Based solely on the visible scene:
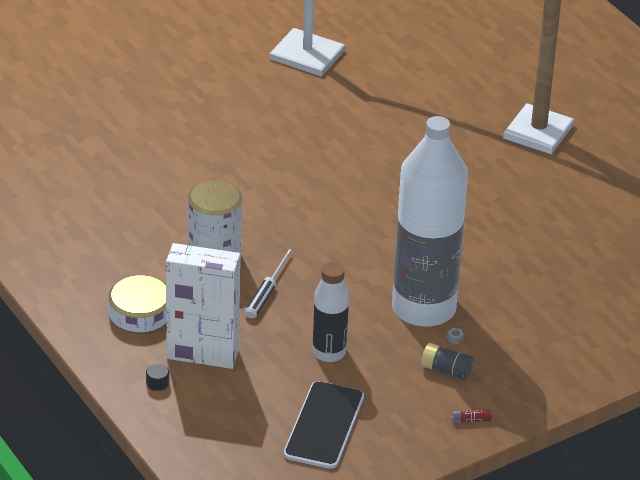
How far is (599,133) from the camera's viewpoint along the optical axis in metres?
3.854

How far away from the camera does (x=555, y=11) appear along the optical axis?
3.697m

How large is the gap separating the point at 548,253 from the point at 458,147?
0.264 meters

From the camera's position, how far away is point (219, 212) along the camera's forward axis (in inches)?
138.29

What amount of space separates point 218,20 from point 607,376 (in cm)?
95.9

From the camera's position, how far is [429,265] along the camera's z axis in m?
3.442

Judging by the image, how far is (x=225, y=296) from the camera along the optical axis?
3355 millimetres

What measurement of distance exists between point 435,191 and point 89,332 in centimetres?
50.8

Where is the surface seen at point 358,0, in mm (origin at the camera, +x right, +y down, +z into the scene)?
(61, -377, 4098)

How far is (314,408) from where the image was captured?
336.9 cm

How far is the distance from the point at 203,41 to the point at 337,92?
23.9 cm

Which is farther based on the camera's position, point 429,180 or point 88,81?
point 88,81

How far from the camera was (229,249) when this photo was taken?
3.559 m

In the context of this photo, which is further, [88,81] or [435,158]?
[88,81]

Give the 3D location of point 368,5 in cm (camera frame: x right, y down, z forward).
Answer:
(7.6, -36.8, 408.9)

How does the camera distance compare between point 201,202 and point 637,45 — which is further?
point 637,45

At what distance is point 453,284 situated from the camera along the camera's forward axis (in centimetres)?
348.6

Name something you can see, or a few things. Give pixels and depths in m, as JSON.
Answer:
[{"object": "battery", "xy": [446, 361], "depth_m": 3.418}, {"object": "bottle", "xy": [330, 314], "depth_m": 3.397}]
